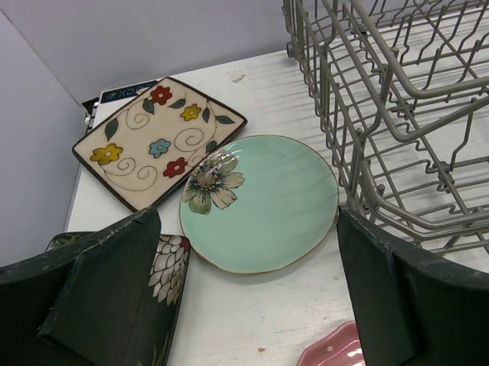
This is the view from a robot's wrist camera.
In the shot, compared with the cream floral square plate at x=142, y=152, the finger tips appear lower.
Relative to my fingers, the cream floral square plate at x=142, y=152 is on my left.
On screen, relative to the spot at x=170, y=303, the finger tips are higher.
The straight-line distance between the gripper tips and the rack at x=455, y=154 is 34.4cm.
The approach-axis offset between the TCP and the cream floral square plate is 26.7cm.
